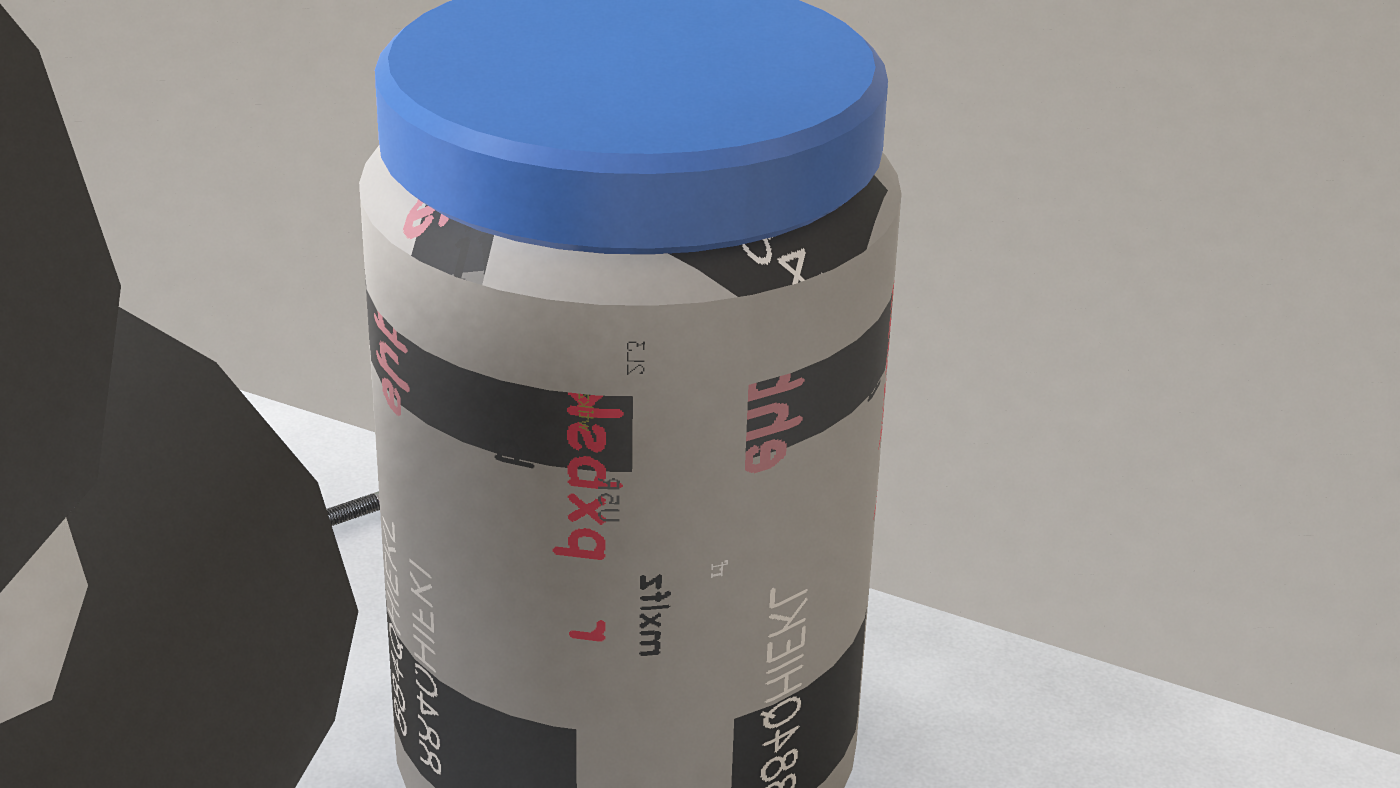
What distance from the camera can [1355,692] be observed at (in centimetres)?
176.2

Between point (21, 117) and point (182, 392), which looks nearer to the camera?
point (21, 117)

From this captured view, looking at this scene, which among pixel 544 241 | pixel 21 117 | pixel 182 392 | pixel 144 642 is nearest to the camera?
pixel 21 117

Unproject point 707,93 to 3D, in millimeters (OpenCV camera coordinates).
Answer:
(1, -43, 294)

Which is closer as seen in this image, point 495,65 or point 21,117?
point 21,117

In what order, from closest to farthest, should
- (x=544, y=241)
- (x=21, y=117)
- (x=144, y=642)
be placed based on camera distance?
(x=21, y=117), (x=144, y=642), (x=544, y=241)

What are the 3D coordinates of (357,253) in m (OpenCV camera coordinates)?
(-0.398, -0.163, 2.418)

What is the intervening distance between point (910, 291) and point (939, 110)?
1.767 ft

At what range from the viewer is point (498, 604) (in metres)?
0.312

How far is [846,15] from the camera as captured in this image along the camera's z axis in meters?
3.138

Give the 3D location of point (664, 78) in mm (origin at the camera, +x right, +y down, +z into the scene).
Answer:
(-5, -45, 299)

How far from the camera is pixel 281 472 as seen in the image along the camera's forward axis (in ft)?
0.823

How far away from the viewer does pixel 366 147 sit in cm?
267.7

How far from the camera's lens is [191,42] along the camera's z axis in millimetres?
2976

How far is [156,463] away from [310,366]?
198.8cm

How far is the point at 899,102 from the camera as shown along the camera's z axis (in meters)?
2.851

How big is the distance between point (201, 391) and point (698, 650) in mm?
98

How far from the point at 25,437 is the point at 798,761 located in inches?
8.04

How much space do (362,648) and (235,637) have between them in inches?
6.54

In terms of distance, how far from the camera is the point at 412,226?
0.295m

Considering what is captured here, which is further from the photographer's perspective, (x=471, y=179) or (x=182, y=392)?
(x=471, y=179)

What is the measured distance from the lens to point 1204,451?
2.089 meters

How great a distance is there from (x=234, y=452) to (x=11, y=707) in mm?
51
